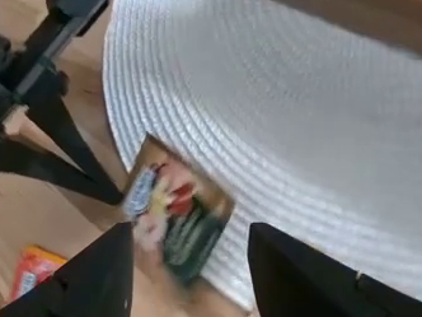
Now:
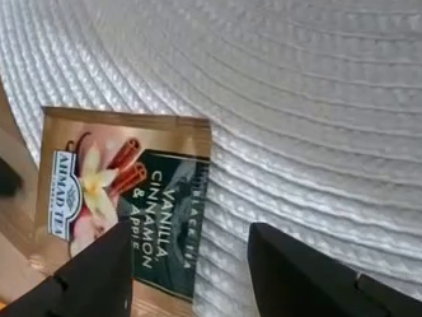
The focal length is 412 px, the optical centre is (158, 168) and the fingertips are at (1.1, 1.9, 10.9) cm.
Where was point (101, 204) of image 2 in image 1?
[159, 212]
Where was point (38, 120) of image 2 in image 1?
[132, 138]
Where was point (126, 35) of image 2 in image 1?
[208, 91]
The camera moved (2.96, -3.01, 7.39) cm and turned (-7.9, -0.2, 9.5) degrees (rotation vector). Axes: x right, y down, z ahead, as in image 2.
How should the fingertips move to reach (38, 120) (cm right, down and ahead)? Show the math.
Match in image 1: (132, 138)
Lens distortion: small
Without the rotation = (132, 138) rotated by (7.9, 0.2, -9.5) degrees = (124, 85)
Disparity in x = 124 - 38 = 86 px
Pixels from centre = 124 - 158 = -34 px
Depth = (focal length · move right - pixels from centre · move ahead) / disparity = (412 · 2.96 - (-34) · 7.39) / 86 = (1219.52 - (-251.26)) / 86 = 1470.78 / 86 = 17.1 cm
Right of the camera = (x - centre x) · depth / focal length = (38 - 158) · 17.1 / 412 = -5.0 cm
Down from the camera = (y - centre y) · depth / focal length = (120 - 168) · 17.1 / 412 = -2.0 cm
Offset = (right, down, depth) - fingertips = (-5.0, -2.0, 17.1) - (1.1, 1.9, 10.9) = (-6.1, -3.9, 6.2) cm
Between the fingers? no
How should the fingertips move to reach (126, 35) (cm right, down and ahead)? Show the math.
Match in image 1: (208, 91)
Lens distortion: small
Without the rotation = (208, 91) rotated by (7.9, 0.2, -9.5) degrees = (193, 23)
Disparity in x = 193 - 126 = 67 px
Pixels from centre = 193 - 158 = 35 px
Depth = (focal length · move right - pixels from centre · move ahead) / disparity = (412 · 2.96 - 35 · 7.39) / 67 = (1219.52 - 258.65) / 67 = 960.87 / 67 = 14.3 cm
Right of the camera = (x - centre x) · depth / focal length = (126 - 158) · 14.3 / 412 = -1.1 cm
Down from the camera = (y - centre y) · depth / focal length = (35 - 168) · 14.3 / 412 = -4.6 cm
Offset = (right, down, depth) - fingertips = (-1.1, -4.6, 14.3) - (1.1, 1.9, 10.9) = (-2.2, -6.5, 3.4) cm
Between the fingers? no
